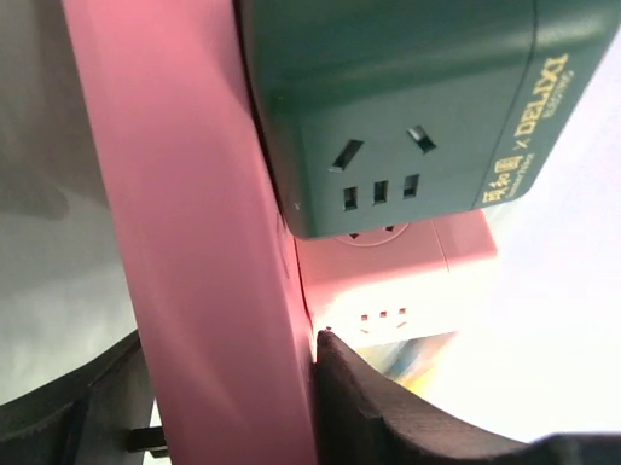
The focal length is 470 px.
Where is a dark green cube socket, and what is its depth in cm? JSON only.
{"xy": [404, 98], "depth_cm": 7.4}
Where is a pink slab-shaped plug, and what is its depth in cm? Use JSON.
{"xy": [198, 291], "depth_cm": 9.2}
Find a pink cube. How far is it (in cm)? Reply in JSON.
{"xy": [392, 273], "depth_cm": 15.0}
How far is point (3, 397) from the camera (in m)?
0.18
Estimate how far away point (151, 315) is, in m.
0.09
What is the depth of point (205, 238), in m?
0.09
